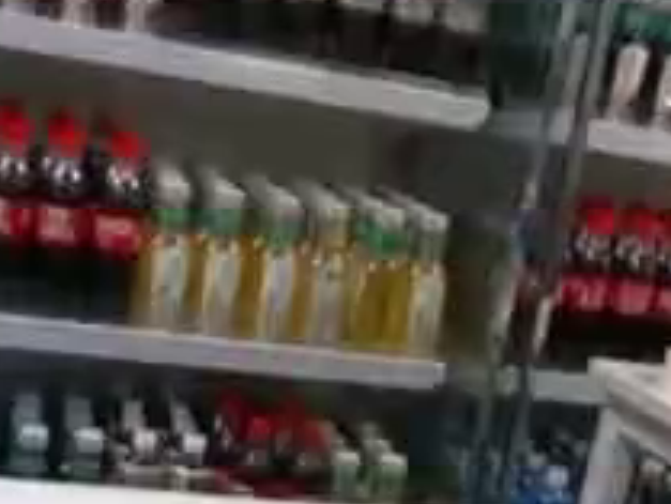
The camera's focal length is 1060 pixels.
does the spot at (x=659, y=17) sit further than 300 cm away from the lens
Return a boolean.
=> false
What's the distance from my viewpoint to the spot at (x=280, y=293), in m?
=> Looks like 1.413 m.
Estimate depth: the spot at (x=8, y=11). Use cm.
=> It's about 128.4 cm away.
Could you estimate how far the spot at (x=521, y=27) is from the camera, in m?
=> Approximately 1.444 m.
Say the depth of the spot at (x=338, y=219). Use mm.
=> The spot at (x=338, y=219) sits about 1433 mm away.
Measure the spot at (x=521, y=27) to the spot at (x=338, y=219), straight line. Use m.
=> I'd say 0.346 m.
